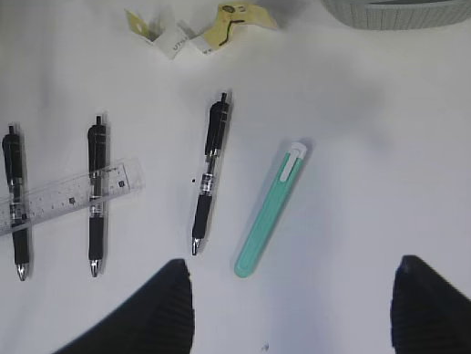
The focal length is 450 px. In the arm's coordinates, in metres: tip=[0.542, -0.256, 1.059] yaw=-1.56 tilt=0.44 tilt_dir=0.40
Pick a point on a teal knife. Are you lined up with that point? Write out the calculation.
Teal knife: pixel (271, 210)
Spot straight below the gripper: (337, 198)
Error right in the image ≈ -0.057 m
Error up in the image ≈ -0.009 m
Image right, in the arm's axes = (cos(yaw), sin(yaw)) = (cos(-1.56), sin(-1.56)) = (0.011, -1.000)
Image up, in the arm's axes = (-sin(yaw), cos(yaw)) = (1.000, 0.011)
Move = error right × image right + error up × image up = -0.057 × (0.011, -1.000) + (-0.009) × (1.000, 0.011) = (-0.010, 0.057) m
Target = tip + move = (0.542, -0.256) + (-0.010, 0.057) = (0.532, -0.199) m
Distance to move = √((-0.010)² + 0.057²) = 0.058 m
Lined up (within 0.02 m)? 0.058 ≥ 0.02, so no
